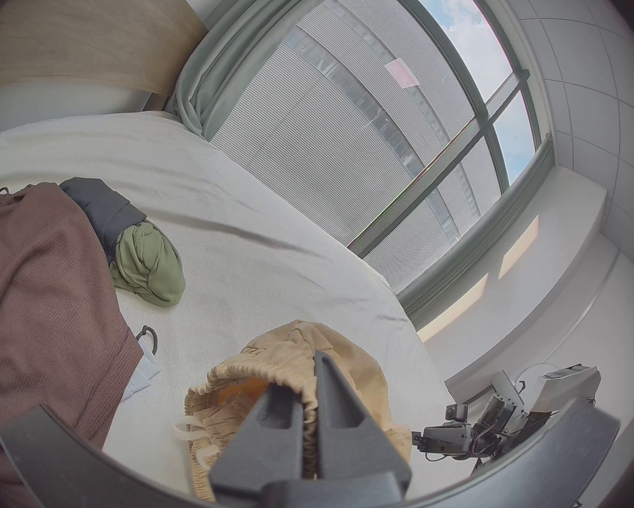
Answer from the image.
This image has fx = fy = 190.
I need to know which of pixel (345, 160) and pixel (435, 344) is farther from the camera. Pixel (435, 344).
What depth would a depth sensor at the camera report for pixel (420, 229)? About 1.53 metres.
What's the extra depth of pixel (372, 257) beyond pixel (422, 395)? About 1.00 metres.
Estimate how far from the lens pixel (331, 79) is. About 0.91 metres.
